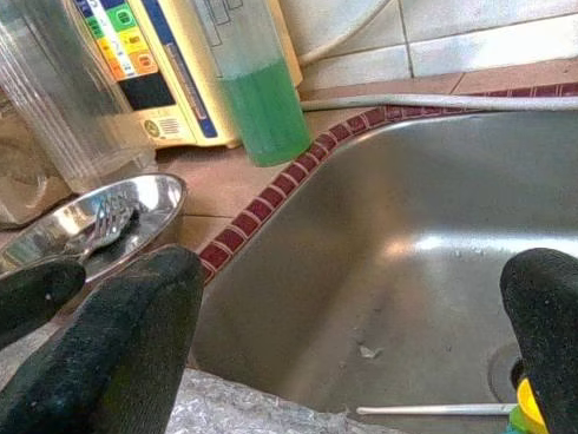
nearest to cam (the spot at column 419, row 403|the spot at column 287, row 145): spot at column 419, row 403
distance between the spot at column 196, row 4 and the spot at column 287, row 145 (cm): 13
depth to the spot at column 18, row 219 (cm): 47
